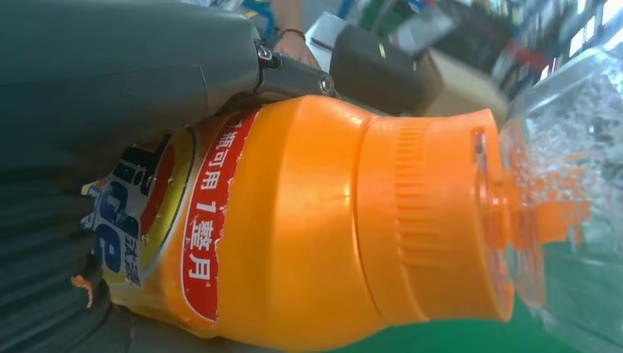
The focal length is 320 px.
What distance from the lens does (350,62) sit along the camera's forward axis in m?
0.721
